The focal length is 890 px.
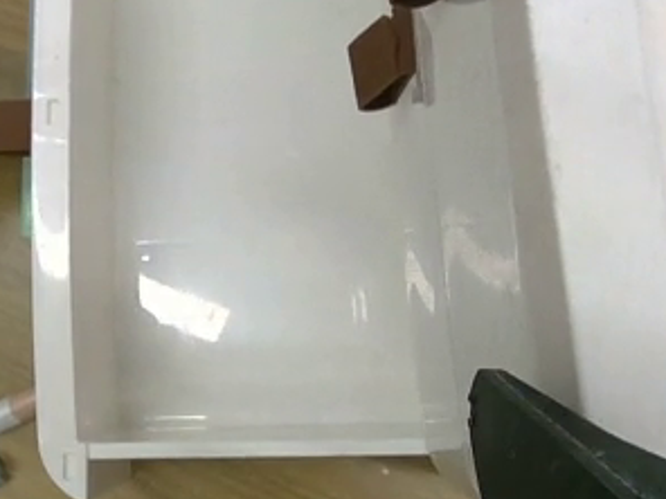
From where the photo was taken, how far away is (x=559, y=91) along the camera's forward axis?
13.8 cm

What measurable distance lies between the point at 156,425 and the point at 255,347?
2.06 inches

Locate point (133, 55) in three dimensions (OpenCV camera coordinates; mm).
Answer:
(-88, -85, 384)

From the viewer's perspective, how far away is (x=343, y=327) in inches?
14.54

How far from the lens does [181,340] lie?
1.203 feet

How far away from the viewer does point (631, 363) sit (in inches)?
5.12

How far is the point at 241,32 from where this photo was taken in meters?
0.387

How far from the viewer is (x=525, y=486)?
0.121 metres

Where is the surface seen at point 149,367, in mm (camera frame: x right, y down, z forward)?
(-77, 50, 365)

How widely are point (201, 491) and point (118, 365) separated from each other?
0.207ft

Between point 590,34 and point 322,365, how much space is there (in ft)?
0.813

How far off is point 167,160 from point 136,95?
1.29 inches

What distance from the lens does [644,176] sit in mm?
136

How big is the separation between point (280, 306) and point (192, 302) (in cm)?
3.7

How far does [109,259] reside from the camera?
0.358 m

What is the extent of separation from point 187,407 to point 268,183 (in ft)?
0.330

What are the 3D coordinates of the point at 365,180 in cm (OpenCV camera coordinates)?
(1.3, -2.9, 37.6)

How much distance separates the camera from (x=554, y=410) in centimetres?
12.2
